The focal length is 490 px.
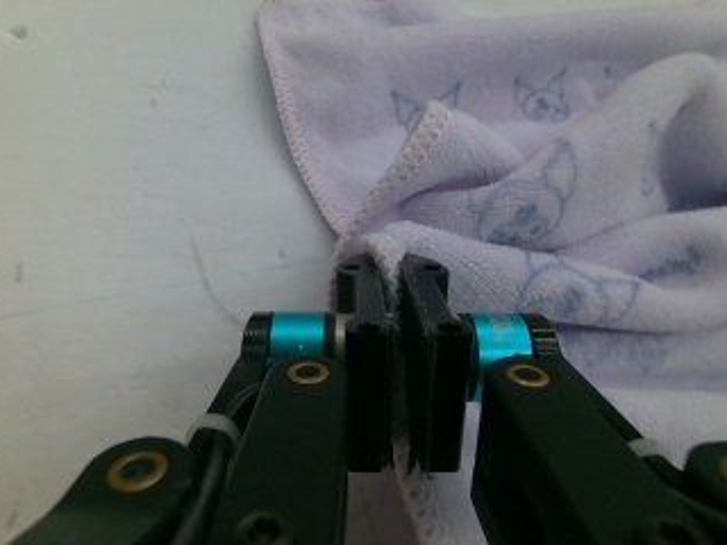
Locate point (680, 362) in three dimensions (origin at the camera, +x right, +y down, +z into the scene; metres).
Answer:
(0.072, 0.020, 0.116)

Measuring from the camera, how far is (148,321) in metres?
0.118

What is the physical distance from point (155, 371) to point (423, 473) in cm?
6.6

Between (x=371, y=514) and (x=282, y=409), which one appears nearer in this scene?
(x=282, y=409)

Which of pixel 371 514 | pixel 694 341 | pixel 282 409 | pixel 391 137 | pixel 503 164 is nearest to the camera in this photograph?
pixel 282 409

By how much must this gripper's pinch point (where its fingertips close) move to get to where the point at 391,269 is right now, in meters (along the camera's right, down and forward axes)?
(0.002, -0.008, -0.014)

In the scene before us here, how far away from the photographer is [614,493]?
0.052m

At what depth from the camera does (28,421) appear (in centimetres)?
10.0

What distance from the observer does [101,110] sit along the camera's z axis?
6.01 inches

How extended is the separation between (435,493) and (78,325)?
0.089 m

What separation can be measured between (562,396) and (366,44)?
14.3 cm

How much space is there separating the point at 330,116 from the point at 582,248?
0.089 meters

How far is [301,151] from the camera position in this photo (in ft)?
0.517

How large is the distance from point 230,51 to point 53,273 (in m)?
0.108

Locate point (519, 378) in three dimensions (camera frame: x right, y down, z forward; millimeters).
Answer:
(23, 16, 74)

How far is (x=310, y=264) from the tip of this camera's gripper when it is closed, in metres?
0.032

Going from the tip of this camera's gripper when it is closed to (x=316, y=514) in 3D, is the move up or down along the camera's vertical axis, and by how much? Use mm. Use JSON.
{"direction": "down", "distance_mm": 17}

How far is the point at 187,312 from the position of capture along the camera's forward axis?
122 mm

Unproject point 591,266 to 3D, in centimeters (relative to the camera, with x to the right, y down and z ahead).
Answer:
(5.7, -0.1, 12.6)

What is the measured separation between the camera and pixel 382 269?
0.100 m

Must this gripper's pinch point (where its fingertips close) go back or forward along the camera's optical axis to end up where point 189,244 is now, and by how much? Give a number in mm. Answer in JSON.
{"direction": "forward", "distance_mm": 19}

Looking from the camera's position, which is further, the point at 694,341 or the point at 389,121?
the point at 389,121

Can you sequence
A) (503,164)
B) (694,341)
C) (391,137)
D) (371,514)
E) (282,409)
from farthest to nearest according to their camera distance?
(391,137) > (503,164) > (694,341) > (371,514) > (282,409)

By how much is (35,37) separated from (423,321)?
6.89 inches

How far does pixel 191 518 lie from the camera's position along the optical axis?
52 millimetres

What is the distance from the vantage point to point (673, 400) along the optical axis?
110 millimetres

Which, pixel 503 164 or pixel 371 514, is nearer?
pixel 371 514
